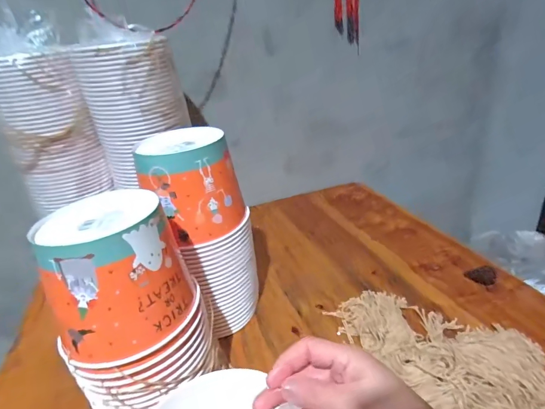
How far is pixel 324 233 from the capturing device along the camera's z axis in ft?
2.683

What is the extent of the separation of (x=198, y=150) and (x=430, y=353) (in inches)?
15.94

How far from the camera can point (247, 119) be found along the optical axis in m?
0.920

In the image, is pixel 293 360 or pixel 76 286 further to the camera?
pixel 76 286

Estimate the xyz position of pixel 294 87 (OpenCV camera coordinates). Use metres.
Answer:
(0.060, -0.314, 0.938)

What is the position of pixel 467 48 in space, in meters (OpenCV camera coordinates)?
(0.584, -0.467, 1.054)

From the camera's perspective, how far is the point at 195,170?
0.469 m

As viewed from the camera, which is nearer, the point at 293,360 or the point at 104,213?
the point at 293,360

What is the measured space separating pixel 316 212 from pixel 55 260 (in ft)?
2.159

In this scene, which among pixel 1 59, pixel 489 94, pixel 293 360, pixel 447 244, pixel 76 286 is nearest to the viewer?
pixel 293 360

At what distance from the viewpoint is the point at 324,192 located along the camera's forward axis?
103.1 cm

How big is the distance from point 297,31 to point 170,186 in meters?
0.597

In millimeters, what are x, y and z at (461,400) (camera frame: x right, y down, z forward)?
(205, 214, 382)

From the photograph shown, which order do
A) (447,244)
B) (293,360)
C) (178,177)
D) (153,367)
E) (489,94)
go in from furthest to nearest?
(489,94) → (447,244) → (178,177) → (153,367) → (293,360)

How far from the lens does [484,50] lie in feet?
3.335

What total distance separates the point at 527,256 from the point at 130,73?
1.206 meters

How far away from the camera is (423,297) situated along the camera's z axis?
0.609 meters

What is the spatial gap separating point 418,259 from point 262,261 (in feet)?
1.017

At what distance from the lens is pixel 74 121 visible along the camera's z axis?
63.5 centimetres

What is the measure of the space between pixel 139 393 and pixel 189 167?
0.890 feet

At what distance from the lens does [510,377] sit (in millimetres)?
420

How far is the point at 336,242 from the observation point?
78.0cm
